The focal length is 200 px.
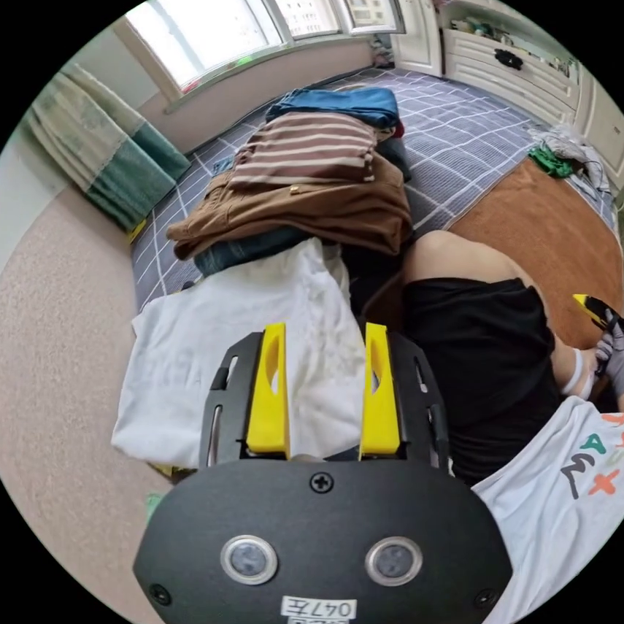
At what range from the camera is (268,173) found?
0.399 meters

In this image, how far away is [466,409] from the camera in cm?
21.9

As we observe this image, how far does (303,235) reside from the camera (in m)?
0.397

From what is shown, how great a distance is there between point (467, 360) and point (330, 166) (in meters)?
0.426

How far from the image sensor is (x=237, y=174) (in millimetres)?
427

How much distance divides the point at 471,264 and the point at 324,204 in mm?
285

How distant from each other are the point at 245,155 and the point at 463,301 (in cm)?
57.4

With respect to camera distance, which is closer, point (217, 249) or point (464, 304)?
point (464, 304)

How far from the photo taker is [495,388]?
0.643ft

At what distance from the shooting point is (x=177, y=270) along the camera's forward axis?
0.927 metres

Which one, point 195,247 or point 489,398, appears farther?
point 195,247

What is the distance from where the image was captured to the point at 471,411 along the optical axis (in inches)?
8.38

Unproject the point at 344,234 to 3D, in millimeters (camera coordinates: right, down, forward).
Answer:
(61, -152, 385)

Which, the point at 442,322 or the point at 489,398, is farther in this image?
the point at 442,322

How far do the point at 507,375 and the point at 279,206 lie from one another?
46.2 centimetres

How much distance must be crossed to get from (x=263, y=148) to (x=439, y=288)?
0.504 m

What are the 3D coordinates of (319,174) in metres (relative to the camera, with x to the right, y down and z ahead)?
(0.011, -0.277, 0.364)

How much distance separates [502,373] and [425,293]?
18.0 cm

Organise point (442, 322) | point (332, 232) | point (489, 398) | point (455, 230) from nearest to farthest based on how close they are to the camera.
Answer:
1. point (489, 398)
2. point (442, 322)
3. point (332, 232)
4. point (455, 230)

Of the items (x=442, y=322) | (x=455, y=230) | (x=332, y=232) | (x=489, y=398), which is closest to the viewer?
(x=489, y=398)

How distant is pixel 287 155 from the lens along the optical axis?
1.275ft

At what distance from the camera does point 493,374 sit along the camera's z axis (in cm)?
20.3

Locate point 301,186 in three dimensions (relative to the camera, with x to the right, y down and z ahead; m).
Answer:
(-0.025, -0.253, 0.373)
